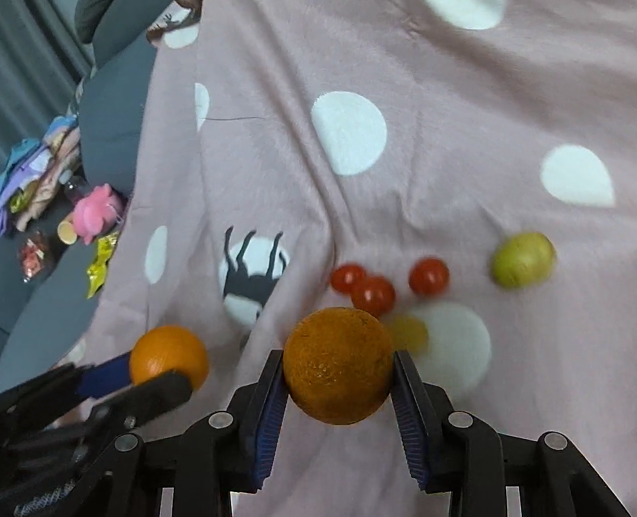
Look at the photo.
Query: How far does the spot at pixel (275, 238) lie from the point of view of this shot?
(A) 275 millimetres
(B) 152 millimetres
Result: (A) 275 millimetres
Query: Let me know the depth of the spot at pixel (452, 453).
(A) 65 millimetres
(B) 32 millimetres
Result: (A) 65 millimetres
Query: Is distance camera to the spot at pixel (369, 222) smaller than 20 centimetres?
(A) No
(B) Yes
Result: (A) No
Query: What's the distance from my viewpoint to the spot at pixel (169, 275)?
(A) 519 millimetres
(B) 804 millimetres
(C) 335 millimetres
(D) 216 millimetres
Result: (C) 335 millimetres
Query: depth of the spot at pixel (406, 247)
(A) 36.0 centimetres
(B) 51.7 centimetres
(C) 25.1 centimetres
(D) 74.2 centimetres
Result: (C) 25.1 centimetres
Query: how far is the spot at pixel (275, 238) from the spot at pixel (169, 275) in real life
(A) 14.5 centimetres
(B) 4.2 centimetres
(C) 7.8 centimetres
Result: (A) 14.5 centimetres
